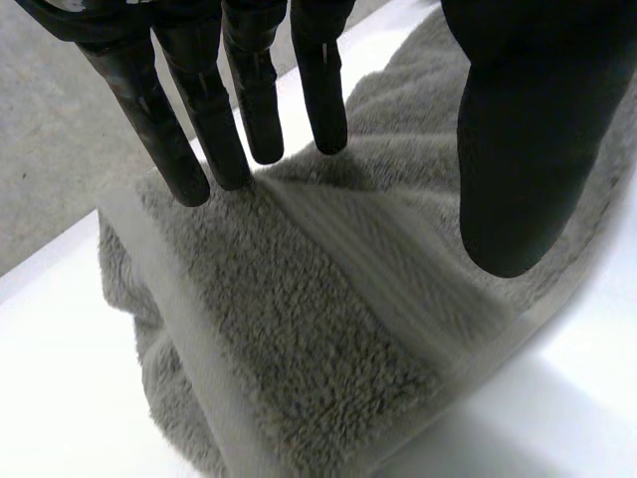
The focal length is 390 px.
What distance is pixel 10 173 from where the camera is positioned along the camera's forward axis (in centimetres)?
58.5

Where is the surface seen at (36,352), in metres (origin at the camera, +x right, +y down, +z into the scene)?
(-0.233, 0.090, 0.319)

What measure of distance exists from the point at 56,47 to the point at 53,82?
1.99 inches

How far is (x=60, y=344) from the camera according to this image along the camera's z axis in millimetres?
311

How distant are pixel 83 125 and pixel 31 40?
128 mm

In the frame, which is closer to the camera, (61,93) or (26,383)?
(26,383)

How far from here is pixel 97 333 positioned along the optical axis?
299 millimetres

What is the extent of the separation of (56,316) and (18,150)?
37.1cm

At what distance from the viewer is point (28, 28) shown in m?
0.560

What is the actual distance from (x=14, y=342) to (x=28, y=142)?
1.227 ft

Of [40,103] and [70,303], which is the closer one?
[70,303]

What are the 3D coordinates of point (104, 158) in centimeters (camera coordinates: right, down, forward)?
(-36.1, -14.0, 65.1)

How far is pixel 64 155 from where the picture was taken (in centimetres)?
61.8

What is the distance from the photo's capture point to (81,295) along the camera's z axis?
1.212ft

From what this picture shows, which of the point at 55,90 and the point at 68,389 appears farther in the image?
the point at 55,90

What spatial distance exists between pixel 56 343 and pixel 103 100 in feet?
1.528

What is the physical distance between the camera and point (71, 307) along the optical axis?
0.359 metres

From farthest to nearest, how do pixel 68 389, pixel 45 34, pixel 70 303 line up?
pixel 45 34 → pixel 70 303 → pixel 68 389

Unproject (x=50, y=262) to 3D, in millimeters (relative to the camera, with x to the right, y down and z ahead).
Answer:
(-365, 27, 525)

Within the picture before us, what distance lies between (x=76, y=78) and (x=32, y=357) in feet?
1.561

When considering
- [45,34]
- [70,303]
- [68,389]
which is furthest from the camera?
[45,34]

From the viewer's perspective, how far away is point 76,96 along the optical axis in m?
0.609

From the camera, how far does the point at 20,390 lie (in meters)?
0.283
